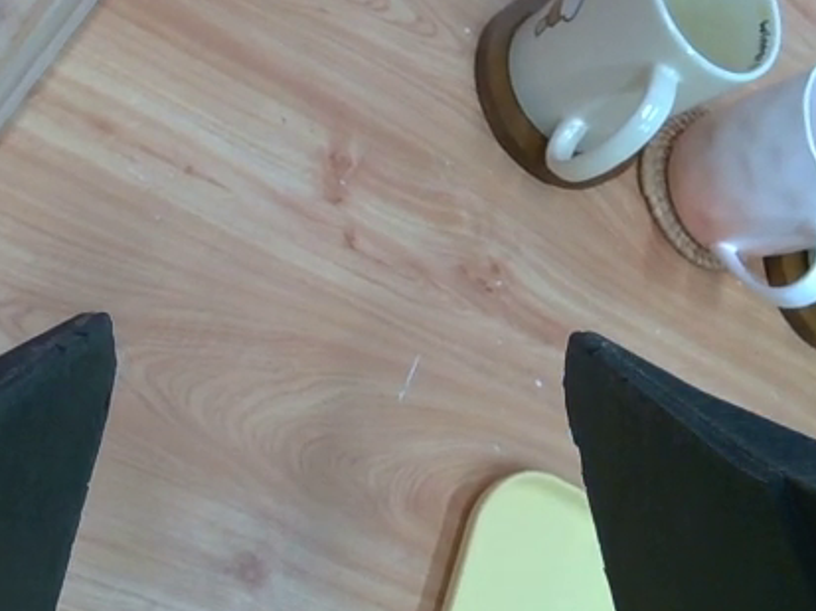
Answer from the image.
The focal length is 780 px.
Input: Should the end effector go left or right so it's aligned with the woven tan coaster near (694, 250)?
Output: right
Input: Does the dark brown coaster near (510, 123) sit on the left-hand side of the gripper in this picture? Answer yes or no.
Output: no
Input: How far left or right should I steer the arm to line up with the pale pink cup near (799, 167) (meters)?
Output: right 0.210 metres
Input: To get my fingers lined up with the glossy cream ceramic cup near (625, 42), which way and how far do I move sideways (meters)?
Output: right 0.119 metres
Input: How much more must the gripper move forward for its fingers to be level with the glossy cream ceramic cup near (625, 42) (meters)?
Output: 0.200 metres
